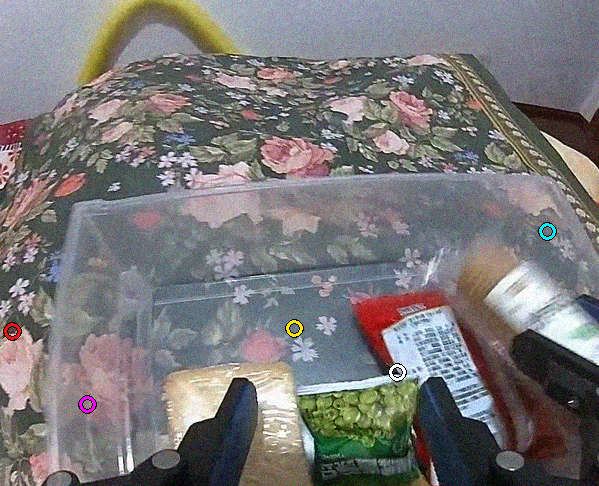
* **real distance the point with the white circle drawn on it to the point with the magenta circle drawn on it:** 5 in
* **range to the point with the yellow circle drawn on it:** 8 in
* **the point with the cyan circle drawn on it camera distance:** 7 in
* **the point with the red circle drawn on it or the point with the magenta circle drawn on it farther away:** the point with the red circle drawn on it
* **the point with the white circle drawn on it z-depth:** 7 in
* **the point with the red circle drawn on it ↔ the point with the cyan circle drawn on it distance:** 13 in
